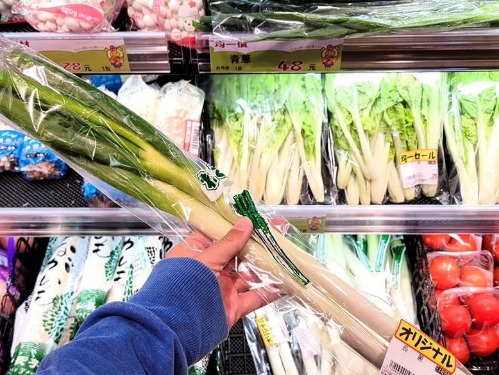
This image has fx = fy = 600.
(1) the depth at the clear plastic sleeve located at column 271, row 136?
Solution: Approximately 86.9 cm
(2) Determine whether the shelf sign holder located at column 275, row 56 or the spot at column 40, row 155 is closer to the camera.
Solution: The shelf sign holder located at column 275, row 56
(3) Work out how far the spot at column 40, row 121 is from the camera's viewpoint.
Solution: Approximately 63.9 cm
(4) When you look at this photo, can you tell me which of the two, the spot at column 222, row 146 or the spot at column 146, row 162, is positioned farther away from the camera that took it?
Solution: The spot at column 222, row 146
(5) Quick check: how far is the clear plastic sleeve located at column 271, row 136 from the spot at column 146, row 162?
Solution: Approximately 27.0 cm
